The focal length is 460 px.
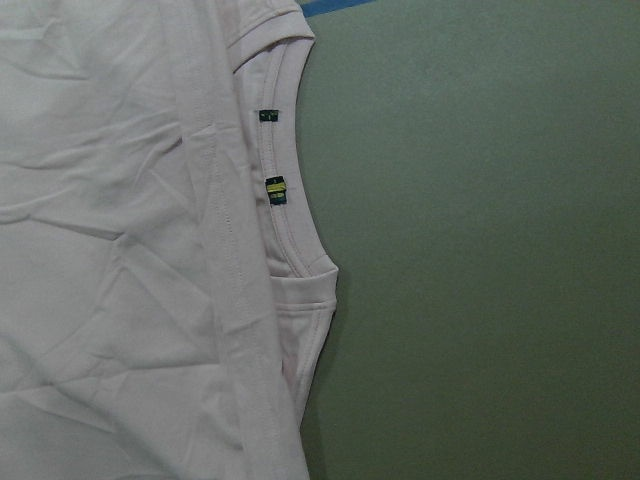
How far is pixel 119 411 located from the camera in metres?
0.293

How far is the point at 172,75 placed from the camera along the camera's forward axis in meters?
0.313

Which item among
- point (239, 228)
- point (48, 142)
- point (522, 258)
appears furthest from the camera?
point (48, 142)

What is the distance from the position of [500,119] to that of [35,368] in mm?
338

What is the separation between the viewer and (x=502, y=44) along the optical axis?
0.288 metres

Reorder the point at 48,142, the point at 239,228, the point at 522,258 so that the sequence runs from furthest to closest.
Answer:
the point at 48,142, the point at 239,228, the point at 522,258

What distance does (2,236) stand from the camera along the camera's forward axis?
319 mm

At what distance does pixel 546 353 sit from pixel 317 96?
20.9cm

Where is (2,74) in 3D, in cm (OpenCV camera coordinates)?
(-23.1, -11.9, 33.4)

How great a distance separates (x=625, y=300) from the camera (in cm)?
26.1

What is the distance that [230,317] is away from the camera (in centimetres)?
28.9

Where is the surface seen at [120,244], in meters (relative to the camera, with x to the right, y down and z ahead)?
(-0.133, 0.004, 0.306)

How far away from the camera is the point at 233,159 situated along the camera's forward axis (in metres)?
0.298

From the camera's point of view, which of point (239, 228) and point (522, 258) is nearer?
point (522, 258)

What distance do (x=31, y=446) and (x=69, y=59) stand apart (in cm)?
26.4

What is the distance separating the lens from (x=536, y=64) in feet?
0.929

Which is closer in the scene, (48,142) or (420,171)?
(420,171)

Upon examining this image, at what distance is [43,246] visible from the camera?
12.36 inches

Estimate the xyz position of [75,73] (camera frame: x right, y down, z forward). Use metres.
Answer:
(-0.173, -0.117, 0.326)

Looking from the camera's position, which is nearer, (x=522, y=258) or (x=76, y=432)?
(x=522, y=258)

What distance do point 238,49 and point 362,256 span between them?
0.162 metres

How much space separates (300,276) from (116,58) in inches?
7.91

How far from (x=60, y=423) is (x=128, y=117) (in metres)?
0.207
